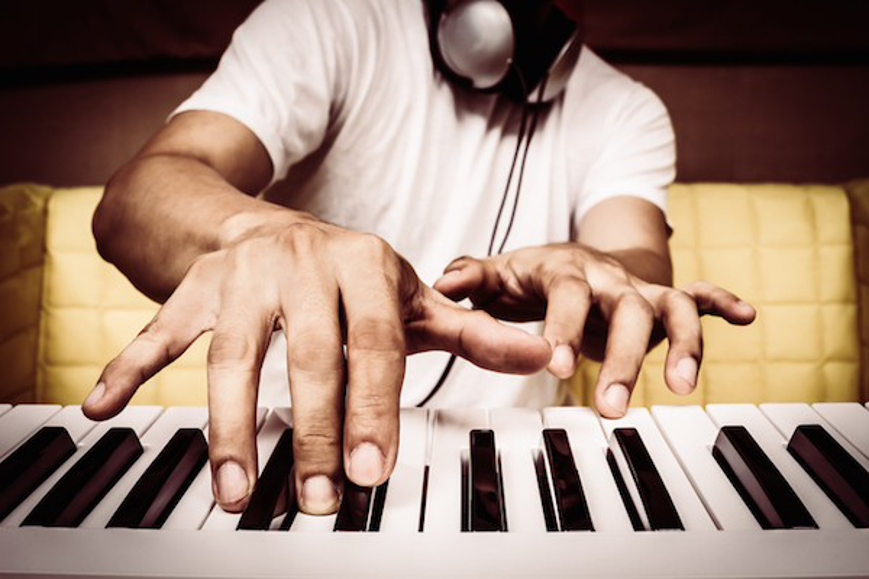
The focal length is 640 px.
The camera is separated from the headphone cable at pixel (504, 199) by 0.69 m.
